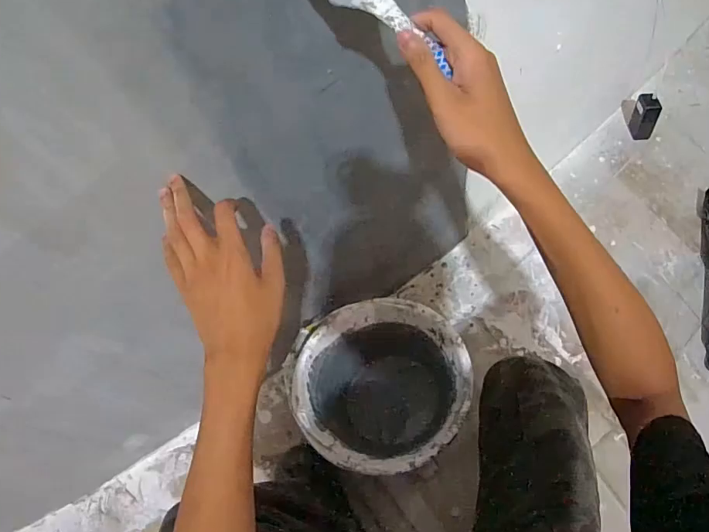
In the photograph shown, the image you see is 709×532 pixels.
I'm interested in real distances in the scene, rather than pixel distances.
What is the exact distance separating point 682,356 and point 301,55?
3.032 feet

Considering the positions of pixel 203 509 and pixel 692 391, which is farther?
pixel 692 391

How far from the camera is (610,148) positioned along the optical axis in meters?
0.995

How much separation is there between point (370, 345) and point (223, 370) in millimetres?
617

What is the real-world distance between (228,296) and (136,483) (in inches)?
29.76

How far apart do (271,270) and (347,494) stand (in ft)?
1.865

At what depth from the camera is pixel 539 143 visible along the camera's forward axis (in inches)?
40.32

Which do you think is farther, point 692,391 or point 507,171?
point 692,391

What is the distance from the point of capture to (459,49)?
0.319m

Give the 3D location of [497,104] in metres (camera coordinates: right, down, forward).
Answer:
(0.109, -0.118, 0.329)

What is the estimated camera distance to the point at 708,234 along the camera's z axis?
846 millimetres

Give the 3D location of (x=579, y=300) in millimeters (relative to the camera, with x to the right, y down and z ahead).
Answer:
(184, 29, 357)

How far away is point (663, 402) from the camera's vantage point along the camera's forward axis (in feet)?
1.048

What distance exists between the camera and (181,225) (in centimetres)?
41.7

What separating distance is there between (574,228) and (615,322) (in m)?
0.084

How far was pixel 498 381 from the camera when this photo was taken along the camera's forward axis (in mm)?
687

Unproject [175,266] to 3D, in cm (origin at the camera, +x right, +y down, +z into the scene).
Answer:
(-17.2, 0.2, 43.5)

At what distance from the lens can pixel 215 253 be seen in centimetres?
41.5

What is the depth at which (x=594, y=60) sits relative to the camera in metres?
1.003

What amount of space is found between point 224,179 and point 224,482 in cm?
30.5
